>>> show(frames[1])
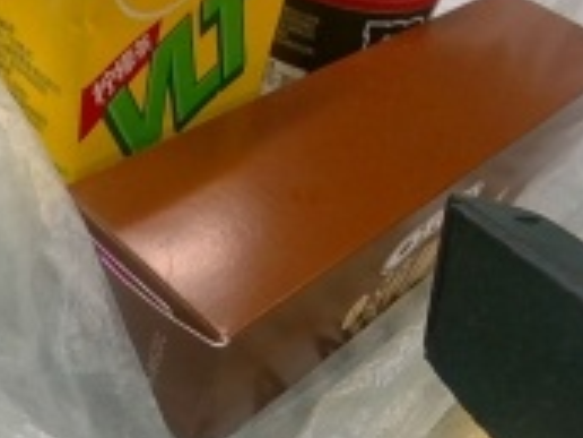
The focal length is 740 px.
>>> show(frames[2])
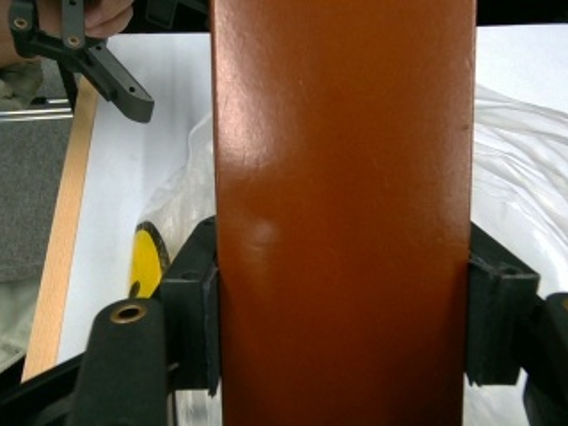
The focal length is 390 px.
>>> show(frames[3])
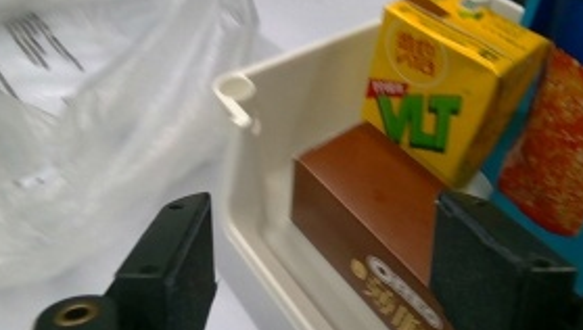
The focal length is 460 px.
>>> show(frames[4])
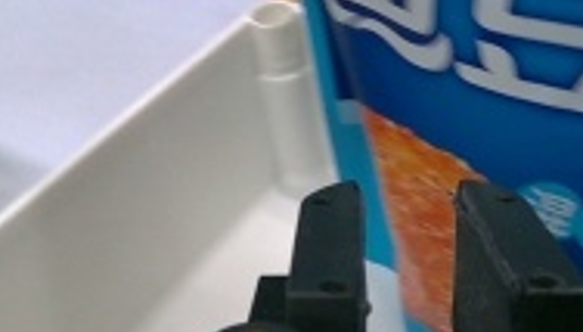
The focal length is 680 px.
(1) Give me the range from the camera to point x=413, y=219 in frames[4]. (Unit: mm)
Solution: 184
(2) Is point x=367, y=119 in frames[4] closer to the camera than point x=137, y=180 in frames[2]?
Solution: Yes
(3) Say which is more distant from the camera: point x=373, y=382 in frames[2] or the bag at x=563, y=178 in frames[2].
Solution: bag at x=563, y=178 in frames[2]
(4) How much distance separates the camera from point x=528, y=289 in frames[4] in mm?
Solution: 75
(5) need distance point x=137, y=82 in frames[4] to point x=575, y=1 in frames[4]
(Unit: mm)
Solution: 304
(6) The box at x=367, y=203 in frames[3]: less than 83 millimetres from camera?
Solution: No
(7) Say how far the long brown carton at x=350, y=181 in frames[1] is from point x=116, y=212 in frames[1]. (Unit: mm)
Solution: 54
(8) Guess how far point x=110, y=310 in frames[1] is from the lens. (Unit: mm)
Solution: 135
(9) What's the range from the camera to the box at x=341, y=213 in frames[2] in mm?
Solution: 73
